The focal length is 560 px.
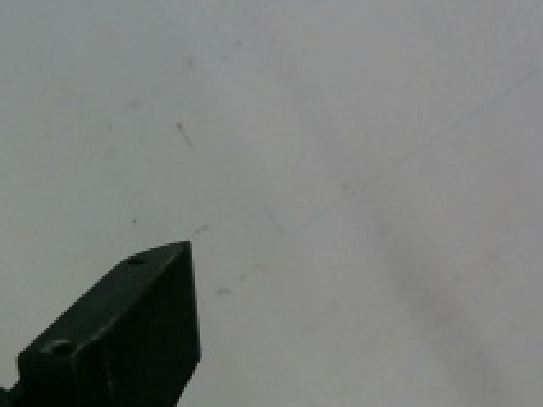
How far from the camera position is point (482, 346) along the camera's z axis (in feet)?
0.696

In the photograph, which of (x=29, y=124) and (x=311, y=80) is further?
(x=29, y=124)

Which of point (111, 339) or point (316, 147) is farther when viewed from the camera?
point (316, 147)

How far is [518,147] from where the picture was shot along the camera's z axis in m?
0.217

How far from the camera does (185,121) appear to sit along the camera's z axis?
0.245 metres

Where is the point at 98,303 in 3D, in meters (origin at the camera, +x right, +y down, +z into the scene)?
(-0.024, 0.014, 0.082)

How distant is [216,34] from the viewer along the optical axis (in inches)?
9.70

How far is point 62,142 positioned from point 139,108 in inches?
1.43

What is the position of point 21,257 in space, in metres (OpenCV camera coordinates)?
(-0.105, 0.024, 0.253)

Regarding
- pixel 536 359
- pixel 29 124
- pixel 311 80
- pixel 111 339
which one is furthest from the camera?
pixel 29 124

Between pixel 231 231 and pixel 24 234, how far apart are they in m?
0.090

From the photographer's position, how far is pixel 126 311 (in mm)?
79

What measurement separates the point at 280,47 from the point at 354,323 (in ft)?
0.392

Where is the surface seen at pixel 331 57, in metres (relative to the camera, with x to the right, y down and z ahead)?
(0.026, -0.061, 0.236)

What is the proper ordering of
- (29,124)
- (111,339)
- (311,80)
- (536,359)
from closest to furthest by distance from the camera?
(111,339) < (536,359) < (311,80) < (29,124)

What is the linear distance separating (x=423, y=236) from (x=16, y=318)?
175 millimetres

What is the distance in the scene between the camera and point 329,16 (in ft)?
0.780

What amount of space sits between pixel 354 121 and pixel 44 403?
0.182 m

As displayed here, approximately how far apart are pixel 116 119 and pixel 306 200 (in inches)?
3.49

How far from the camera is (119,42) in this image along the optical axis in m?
0.254

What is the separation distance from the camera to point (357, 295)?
22.4 cm

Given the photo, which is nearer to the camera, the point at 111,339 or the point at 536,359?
the point at 111,339

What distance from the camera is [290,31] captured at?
24.0cm
